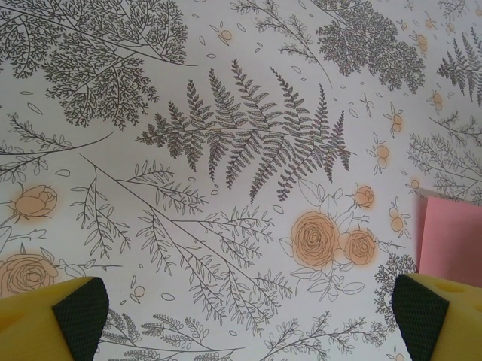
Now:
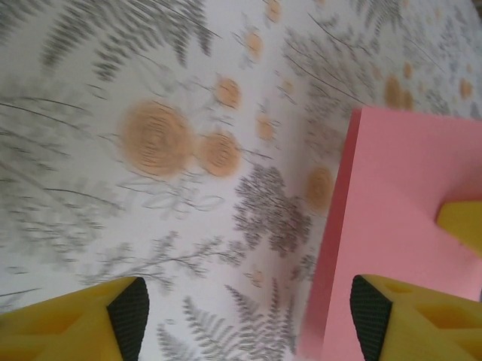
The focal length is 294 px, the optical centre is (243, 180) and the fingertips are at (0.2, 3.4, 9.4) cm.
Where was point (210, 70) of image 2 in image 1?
[350, 181]
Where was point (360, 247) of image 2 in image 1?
out of view
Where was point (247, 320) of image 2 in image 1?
out of view
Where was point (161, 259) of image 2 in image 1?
[319, 334]
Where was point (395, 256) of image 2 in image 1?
out of view
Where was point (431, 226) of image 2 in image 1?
out of view
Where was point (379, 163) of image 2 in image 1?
out of view
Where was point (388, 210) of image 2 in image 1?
out of view
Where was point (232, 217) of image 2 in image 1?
[373, 301]
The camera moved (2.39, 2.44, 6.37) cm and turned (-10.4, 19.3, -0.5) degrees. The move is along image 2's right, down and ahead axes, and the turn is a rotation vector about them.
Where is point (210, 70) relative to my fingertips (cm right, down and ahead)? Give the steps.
Match in image 1: (350, 181)
Lens distortion: small
Without the rotation = (350, 181) rotated by (10.4, -19.3, 0.5) degrees = (247, 129)
Shift in y = 129 - 70 = 59 px
Pixels from centre = 129 - 180 = -51 px
Depth = (focal length · move down - pixels from centre · move ahead) / shift = (294 · 2.44 - (-51) · 6.37) / 59 = (717.36 - (-324.87)) / 59 = 1042.23 / 59 = 17.7 cm
Right of the camera = (x - centre x) · depth / focal length = (210 - 243) · 17.7 / 294 = -2.0 cm
Down from the camera = (y - centre y) · depth / focal length = (70 - 180) · 17.7 / 294 = -6.6 cm
From the fingertips = (right, down, depth) - fingertips = (-2.0, -6.6, 17.7) - (0.2, 3.4, 9.4) = (-2.2, -10.0, 8.3) cm
Between the fingers? no
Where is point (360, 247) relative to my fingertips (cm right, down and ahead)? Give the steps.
Match in image 1: out of view, so can't triangulate
Depth ≈ 16.7 cm
Right of the camera = (x - centre x) · depth / focal length = (360 - 243) · 16.7 / 294 = 6.6 cm
Down from the camera = (y - centre y) · depth / focal length = (247 - 180) · 16.7 / 294 = 3.8 cm
From the fingertips = (right, down, depth) - fingertips = (6.6, 3.8, 16.7) - (0.2, 3.4, 9.4) = (6.4, 0.4, 7.3) cm
Between the fingers? no
